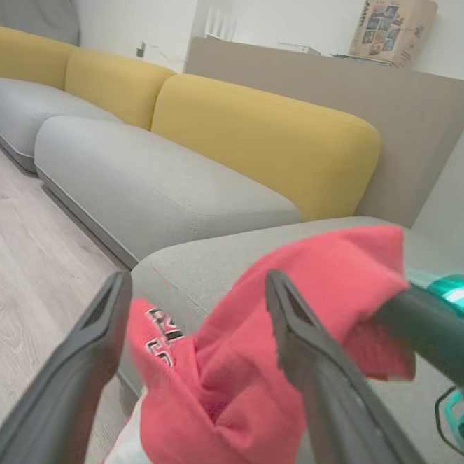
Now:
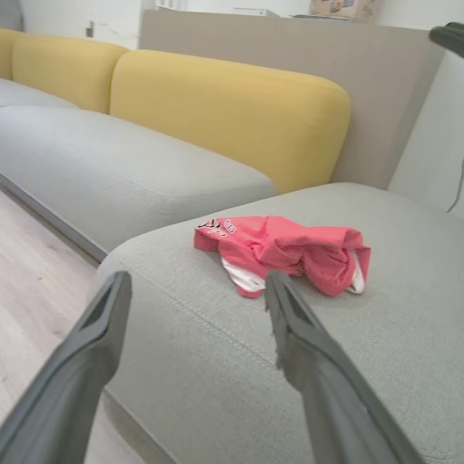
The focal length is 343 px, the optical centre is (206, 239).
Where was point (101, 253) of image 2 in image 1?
[131, 259]
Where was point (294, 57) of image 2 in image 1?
[330, 94]
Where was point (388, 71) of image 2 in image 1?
[420, 115]
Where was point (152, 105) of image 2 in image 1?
[191, 126]
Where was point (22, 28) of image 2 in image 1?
[78, 43]
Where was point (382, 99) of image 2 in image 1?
[412, 141]
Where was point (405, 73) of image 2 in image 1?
[436, 119]
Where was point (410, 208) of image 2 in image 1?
[429, 249]
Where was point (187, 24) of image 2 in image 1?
[232, 54]
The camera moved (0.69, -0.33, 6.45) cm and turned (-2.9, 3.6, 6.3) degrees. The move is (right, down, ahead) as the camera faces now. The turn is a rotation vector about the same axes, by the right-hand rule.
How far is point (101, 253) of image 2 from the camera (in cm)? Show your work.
Match in image 1: (131, 259)
Lens distortion: small
Without the rotation = (131, 259) rotated by (2.9, -3.6, -6.3) degrees = (110, 251)
Disparity in x = 110 - 101 = 9 px, too small to triangulate
Estimated depth: about 98.9 cm
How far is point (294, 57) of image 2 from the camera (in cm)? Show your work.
Match in image 1: (330, 94)
Lens distortion: small
Without the rotation = (330, 94) rotated by (2.9, -3.6, -6.3) degrees = (291, 64)
Disparity in y = 64 - 57 = 7 px, too small to triangulate
Estimated depth: about 138.1 cm
